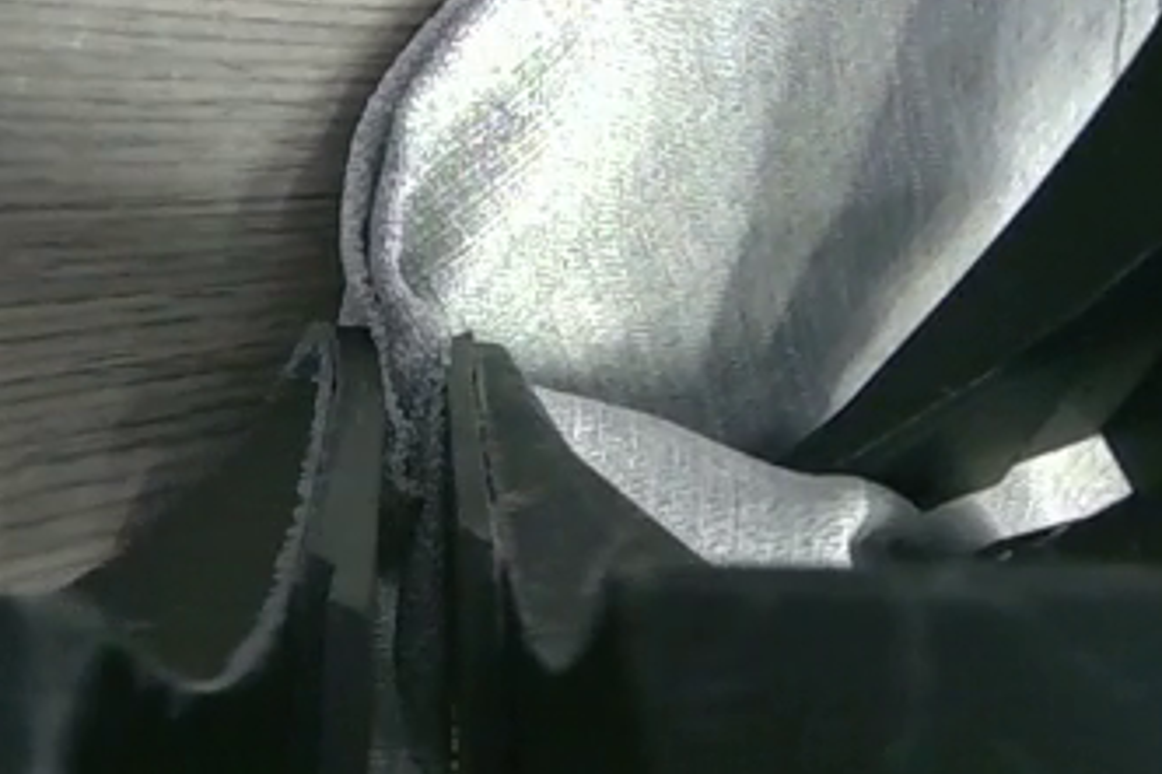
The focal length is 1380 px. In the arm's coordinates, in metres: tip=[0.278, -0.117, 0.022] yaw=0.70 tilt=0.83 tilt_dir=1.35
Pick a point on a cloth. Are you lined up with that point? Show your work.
Cloth: at (775, 61)
Going straight down, the gripper lands at: (343, 321)
Gap right in the picture ≈ 0.074 m
Gap up in the picture ≈ 0.017 m
Picture right, in the arm's axes = (cos(yaw), sin(yaw)) = (cos(0.70), sin(0.70)) = (0.765, 0.644)
Picture up, in the arm's axes = (-sin(yaw), cos(yaw)) = (-0.644, 0.765)
Move = gap right · picture right + gap up · picture up = 0.074 · (0.765, 0.644) + 0.017 · (-0.644, 0.765) = (0.046, 0.061) m
New position = tip + move = (0.278, -0.117) + (0.046, 0.061) = (0.324, -0.056) m
Length of the move = √(0.046² + 0.061²) = 0.076 m
Lined up (within 0.02 m)? 0.076 ≥ 0.02, so no
